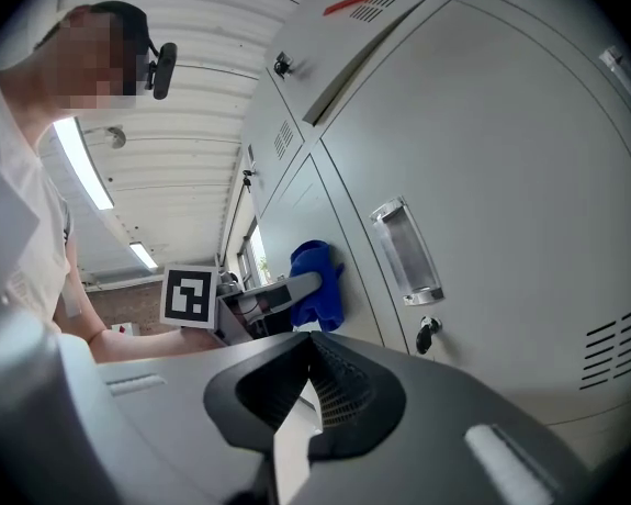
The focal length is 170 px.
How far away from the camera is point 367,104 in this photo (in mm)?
153

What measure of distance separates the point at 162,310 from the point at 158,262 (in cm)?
456.6

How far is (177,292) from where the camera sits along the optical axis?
14.1cm

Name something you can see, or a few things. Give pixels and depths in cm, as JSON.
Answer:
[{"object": "cloth", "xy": [330, 303], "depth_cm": 21.1}, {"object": "metal handle", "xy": [406, 254], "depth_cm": 15.3}]

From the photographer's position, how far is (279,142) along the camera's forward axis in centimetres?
32.1

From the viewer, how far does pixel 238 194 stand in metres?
2.145

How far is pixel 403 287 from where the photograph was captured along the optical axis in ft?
0.522

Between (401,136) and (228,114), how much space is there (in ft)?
6.063

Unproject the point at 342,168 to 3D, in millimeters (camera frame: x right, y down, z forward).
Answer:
(36, -109, 201)

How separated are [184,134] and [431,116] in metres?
2.038

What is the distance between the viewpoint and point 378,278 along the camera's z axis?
0.183 meters

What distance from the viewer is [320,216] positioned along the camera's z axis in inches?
9.77

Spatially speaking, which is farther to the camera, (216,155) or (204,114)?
(216,155)

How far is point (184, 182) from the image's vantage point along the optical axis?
5.618ft

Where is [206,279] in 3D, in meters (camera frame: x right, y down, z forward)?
(-0.112, 0.028, 0.152)

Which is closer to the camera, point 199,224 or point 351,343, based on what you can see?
point 351,343

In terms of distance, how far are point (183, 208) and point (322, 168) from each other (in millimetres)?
2821

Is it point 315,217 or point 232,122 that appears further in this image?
point 232,122
